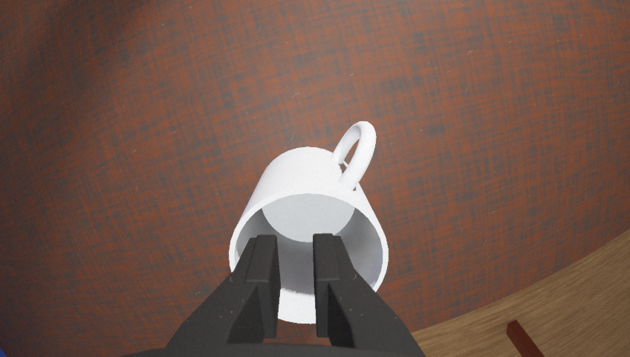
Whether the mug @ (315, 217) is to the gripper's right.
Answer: Yes
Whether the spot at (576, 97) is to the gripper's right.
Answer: Yes
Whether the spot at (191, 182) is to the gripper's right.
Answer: No
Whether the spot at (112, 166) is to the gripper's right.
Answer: No
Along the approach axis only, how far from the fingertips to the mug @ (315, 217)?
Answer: Approximately 14.4 cm
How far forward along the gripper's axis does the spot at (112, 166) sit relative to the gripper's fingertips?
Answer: Approximately 15.1 cm
